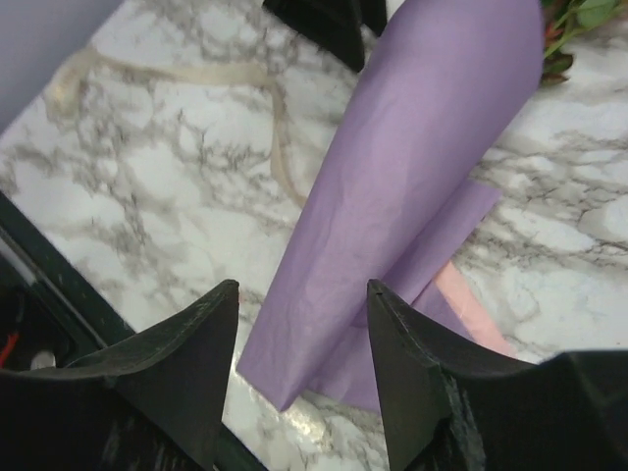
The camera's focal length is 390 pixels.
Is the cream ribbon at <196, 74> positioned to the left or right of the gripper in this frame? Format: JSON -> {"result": "left"}
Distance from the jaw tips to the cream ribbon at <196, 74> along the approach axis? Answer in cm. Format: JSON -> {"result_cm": 39.3}
